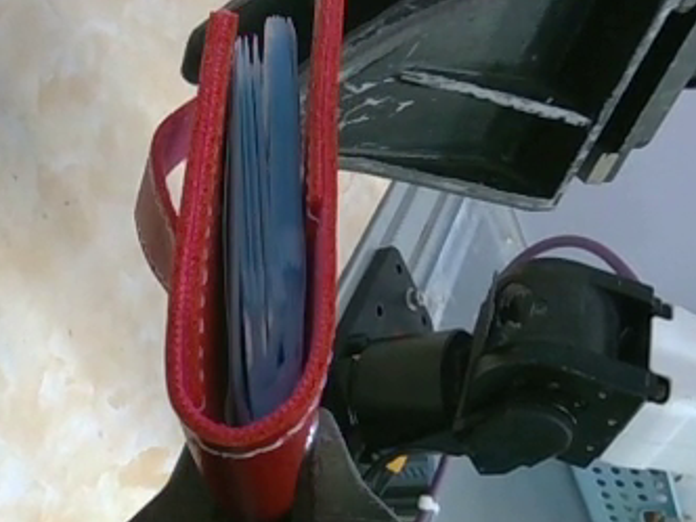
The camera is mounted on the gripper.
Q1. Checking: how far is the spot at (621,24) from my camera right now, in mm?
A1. ~207 millimetres

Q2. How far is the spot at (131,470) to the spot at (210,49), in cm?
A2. ~25.6 centimetres

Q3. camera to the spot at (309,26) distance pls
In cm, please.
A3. ~20.8 centimetres

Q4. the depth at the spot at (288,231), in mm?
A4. ~106 millimetres

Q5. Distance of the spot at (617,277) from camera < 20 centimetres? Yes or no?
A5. no

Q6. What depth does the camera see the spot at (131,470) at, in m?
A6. ~0.339 metres

